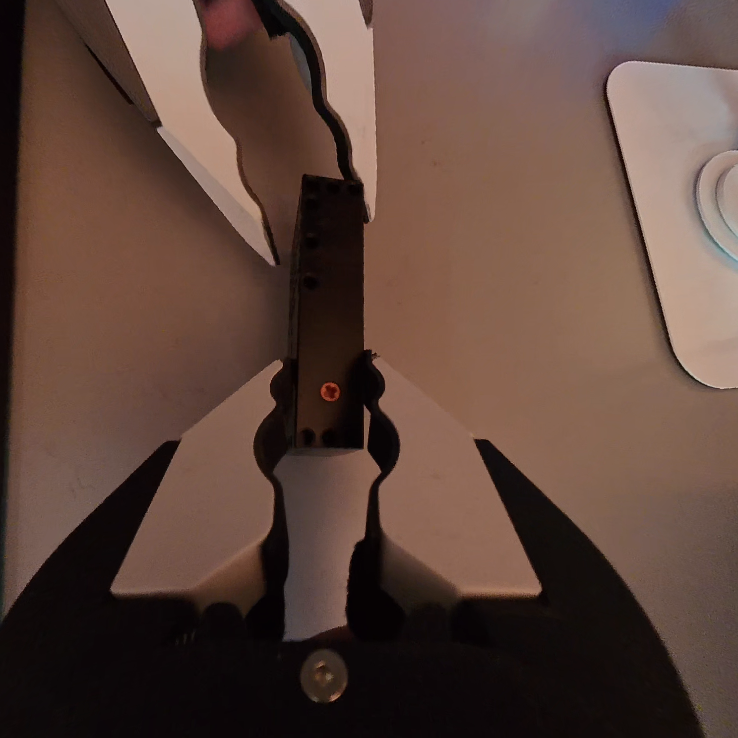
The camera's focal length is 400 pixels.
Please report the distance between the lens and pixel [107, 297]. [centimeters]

17.8 cm

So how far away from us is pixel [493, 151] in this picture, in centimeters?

26.2 cm

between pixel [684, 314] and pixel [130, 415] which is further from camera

pixel [684, 314]

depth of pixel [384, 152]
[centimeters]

24.1 cm

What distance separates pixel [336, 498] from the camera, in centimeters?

18.3 cm

